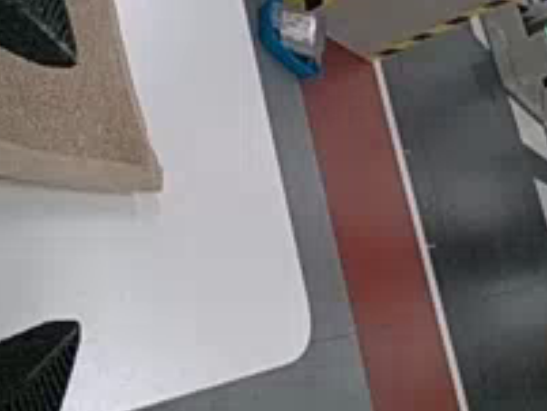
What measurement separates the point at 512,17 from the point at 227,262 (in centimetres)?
693.4

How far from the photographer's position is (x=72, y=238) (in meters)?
0.315

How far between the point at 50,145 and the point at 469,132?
4.568 m

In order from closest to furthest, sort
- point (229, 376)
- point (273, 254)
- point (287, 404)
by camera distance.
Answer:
point (229, 376) → point (273, 254) → point (287, 404)

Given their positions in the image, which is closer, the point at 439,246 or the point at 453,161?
the point at 439,246

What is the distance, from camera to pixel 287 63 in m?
2.271

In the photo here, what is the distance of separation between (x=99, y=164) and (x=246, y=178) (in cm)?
15.2

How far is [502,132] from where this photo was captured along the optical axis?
5.578 metres

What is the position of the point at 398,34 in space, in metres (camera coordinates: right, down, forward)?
(0.607, -0.830, 2.812)

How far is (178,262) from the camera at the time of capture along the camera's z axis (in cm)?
37.1

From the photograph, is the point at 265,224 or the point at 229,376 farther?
the point at 265,224

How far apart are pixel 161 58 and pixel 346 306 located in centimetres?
187.8

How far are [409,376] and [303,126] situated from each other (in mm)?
1128

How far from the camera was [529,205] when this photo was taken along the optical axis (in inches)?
224.15

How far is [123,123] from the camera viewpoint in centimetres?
34.3

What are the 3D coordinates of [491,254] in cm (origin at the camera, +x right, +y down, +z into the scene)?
(150.6, 33.8, 402.0)

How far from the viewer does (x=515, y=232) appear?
15.869 ft

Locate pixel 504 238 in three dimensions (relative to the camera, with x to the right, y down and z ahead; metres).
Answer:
(1.796, 0.253, 4.502)

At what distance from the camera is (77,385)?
0.293 metres

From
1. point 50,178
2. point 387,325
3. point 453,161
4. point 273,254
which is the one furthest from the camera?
point 453,161

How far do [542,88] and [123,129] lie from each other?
8.233 meters

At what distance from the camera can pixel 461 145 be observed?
4210 millimetres

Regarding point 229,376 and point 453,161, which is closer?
point 229,376
